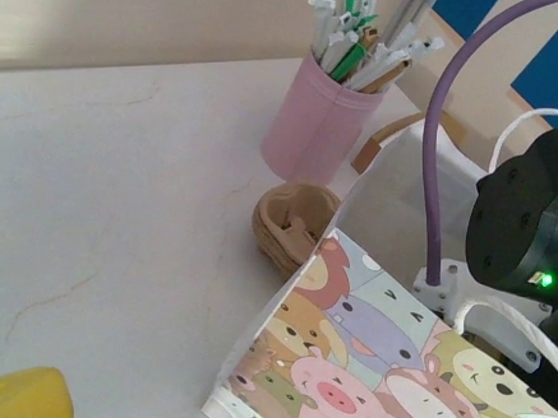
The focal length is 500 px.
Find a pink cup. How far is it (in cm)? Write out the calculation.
Location: (319, 121)
Edge pixels: (280, 108), (353, 146)
Apparent size = sqrt((353 - 280)^2 + (146 - 108)^2) = 82 px
Real size ≈ 9.8 cm
Distance from the camera = focal length * real size / apparent size = 500 * 9.8 / 82 = 59.8 cm
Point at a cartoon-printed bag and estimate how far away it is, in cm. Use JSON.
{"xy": [351, 390], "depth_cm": 28.8}
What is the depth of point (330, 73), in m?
0.538
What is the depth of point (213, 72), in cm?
71.9
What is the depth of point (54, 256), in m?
0.446
